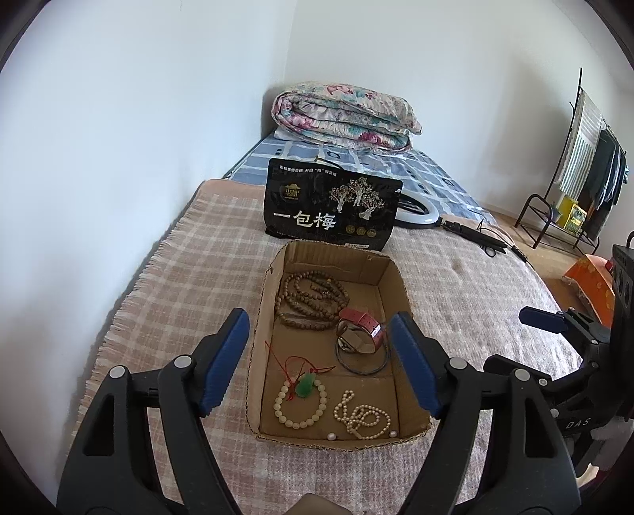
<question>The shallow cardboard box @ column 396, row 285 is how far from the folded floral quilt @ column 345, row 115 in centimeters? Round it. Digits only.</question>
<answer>100</answer>
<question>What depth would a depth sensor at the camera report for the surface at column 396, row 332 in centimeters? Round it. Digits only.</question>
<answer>11</answer>
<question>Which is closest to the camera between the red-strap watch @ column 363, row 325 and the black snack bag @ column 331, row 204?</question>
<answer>red-strap watch</answer>
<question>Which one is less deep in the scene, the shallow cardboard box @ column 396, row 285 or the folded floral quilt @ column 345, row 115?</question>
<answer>shallow cardboard box</answer>
